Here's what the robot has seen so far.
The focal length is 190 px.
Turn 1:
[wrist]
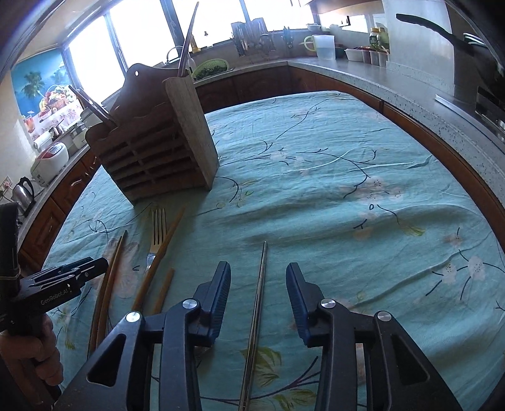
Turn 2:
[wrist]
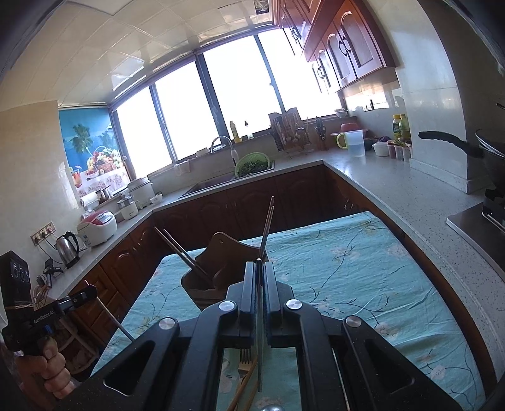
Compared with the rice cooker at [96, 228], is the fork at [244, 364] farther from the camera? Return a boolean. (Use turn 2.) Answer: False
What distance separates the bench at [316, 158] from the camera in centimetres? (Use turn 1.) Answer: Approx. 22.0 cm.
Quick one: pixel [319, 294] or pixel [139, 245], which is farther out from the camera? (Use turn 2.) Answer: Pixel [139, 245].
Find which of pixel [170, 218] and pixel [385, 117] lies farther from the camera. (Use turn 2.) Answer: Pixel [170, 218].
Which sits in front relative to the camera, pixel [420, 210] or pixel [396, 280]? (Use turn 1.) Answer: Pixel [396, 280].
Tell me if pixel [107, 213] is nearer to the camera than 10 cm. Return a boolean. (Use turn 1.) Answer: False
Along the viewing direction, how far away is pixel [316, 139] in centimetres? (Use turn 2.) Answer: Approx. 152.9 cm.
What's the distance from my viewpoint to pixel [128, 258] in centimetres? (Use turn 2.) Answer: Approx. 112.6 cm.
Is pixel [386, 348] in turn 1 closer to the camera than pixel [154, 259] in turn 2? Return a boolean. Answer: True
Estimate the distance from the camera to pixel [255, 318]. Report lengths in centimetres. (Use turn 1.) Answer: Approx. 11.9 cm.
